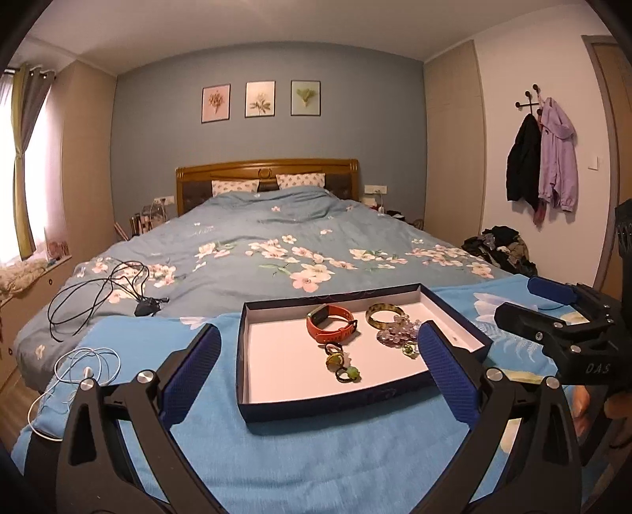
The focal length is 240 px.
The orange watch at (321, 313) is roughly 6.9 cm across.
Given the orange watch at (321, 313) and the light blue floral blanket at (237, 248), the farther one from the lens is the light blue floral blanket.
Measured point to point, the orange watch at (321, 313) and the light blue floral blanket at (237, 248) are 52.7 cm apart.
